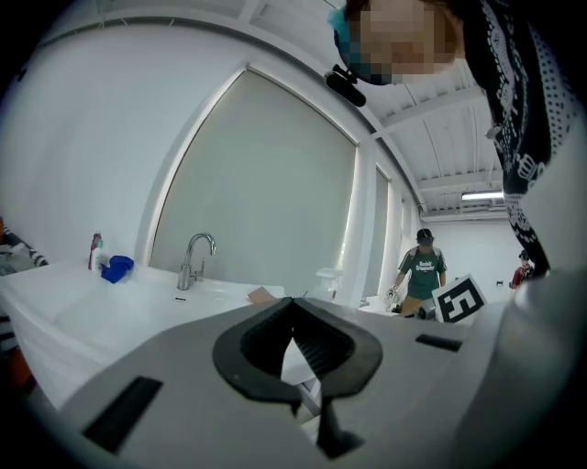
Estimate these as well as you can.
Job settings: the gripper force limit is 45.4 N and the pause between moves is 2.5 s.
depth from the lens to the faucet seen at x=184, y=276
1.5 ft
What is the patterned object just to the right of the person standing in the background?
A black and white square marker
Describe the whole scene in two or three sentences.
A wide-angle camera looks past a dark gripper at a white counter with a sink area, set against a white wall with large covered windows. A person with a blurred face leans in at the top right, and someone in a cap and green shirt stands further back. The room has a high white ceiling with beams.
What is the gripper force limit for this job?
The gripper force limit is 45.4 N.
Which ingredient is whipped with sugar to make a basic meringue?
Egg whites
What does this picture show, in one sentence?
It shows a gripper's view of a bright white room with a counter along the windows and people nearby.
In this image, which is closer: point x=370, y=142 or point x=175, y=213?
point x=175, y=213
